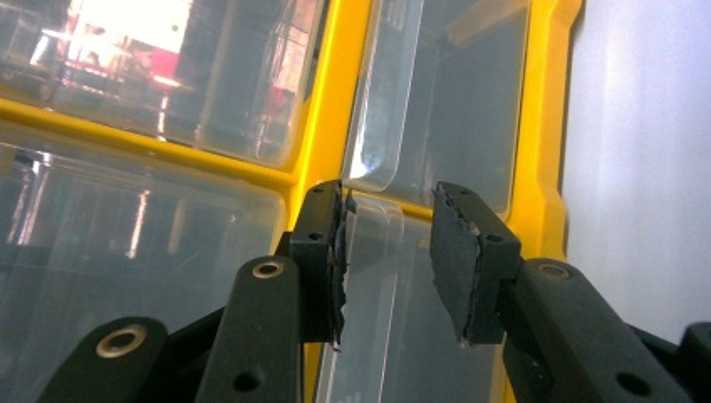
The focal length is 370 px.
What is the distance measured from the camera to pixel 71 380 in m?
0.047

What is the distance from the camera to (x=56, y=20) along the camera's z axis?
0.079 metres

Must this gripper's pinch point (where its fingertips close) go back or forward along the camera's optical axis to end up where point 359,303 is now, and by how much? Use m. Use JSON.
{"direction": "back", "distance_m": 0.020}

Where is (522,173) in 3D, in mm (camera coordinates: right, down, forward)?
(70, -12, 152)

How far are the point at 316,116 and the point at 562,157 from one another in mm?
119

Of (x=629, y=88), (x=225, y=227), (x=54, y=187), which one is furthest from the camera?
(x=629, y=88)

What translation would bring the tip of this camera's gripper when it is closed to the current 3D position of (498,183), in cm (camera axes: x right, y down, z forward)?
(4.9, -1.5, 3.5)

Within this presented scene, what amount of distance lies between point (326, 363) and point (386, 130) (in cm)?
6.9

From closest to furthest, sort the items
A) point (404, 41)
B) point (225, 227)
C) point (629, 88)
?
point (225, 227)
point (404, 41)
point (629, 88)

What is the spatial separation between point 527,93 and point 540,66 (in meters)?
0.012

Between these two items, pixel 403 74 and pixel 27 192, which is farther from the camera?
pixel 403 74

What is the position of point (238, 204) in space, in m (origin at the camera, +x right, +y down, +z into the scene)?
(-0.032, 0.001, 0.102)

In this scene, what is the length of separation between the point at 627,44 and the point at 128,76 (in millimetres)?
181

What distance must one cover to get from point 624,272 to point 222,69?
0.153 m

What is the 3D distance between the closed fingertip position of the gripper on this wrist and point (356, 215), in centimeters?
2.0

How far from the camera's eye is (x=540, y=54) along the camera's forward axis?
0.159 m

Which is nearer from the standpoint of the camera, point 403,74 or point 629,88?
point 403,74

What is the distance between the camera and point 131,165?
3.42 inches

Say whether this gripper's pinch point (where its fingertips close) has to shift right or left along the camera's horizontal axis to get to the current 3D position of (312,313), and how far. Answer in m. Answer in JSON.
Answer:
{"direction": "left", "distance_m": 0.018}

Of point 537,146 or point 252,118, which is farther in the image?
point 537,146

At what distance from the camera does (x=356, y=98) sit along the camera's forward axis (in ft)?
0.378

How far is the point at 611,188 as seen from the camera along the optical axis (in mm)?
143

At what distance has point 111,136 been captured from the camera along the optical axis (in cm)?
8.6

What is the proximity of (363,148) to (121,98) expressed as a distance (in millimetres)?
63

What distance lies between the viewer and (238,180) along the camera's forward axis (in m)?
0.102

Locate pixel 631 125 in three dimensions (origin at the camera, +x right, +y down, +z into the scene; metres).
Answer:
(0.108, -0.030, 0.141)

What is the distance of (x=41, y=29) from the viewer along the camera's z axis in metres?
0.077
